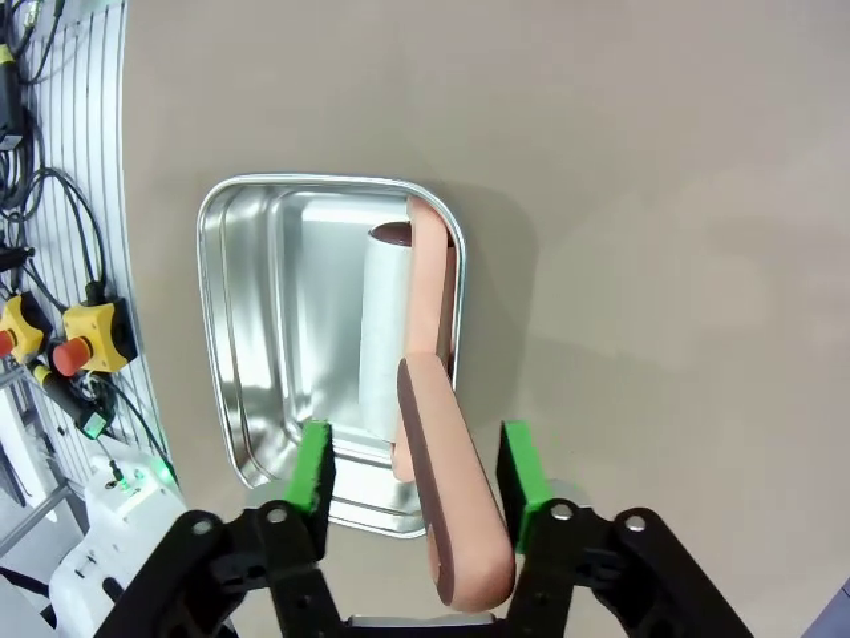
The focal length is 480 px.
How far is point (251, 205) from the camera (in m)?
0.229
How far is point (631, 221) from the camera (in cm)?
21.1
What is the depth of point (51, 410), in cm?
65.8
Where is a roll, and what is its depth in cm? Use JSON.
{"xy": [388, 259], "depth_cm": 19.8}
